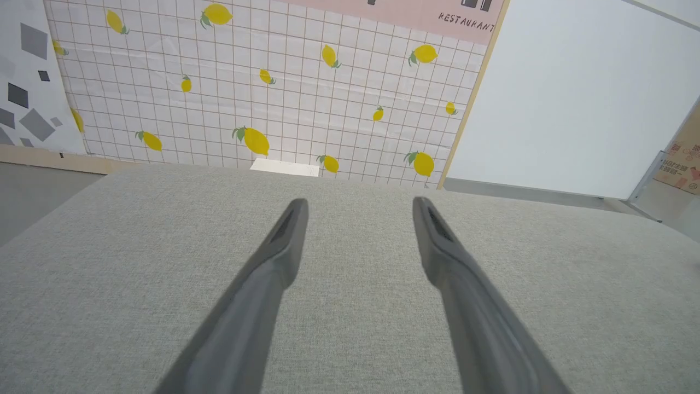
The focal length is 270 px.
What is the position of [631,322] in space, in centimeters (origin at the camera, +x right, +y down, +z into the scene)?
(30.0, 14.4, 26.4)

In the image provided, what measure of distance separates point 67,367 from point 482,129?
4.152ft

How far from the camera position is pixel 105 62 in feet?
2.512

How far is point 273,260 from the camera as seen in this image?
83 millimetres

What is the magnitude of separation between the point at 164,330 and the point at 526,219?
48.8cm

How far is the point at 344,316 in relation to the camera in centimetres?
22.8

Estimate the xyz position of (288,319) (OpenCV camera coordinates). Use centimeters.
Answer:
(-4.9, 10.8, 21.7)

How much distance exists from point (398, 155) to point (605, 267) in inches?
27.09

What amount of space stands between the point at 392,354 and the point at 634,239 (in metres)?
0.495

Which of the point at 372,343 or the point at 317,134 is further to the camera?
the point at 317,134

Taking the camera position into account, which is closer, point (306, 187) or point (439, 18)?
point (306, 187)

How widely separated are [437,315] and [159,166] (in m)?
0.438

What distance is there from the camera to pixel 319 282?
0.254m

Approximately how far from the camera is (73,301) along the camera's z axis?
0.675ft

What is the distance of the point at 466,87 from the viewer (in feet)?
2.836

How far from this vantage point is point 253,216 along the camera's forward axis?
1.063 ft

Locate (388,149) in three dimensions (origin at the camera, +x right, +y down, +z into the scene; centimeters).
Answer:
(14.3, -13.3, 95.8)

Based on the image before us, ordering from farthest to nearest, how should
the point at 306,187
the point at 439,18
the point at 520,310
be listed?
1. the point at 439,18
2. the point at 306,187
3. the point at 520,310

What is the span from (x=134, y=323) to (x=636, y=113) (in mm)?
1739

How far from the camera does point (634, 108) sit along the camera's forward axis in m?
1.093

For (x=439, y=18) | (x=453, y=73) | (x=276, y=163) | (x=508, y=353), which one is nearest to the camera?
(x=508, y=353)

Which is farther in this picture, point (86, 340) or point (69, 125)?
point (69, 125)

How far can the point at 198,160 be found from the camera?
94.6cm
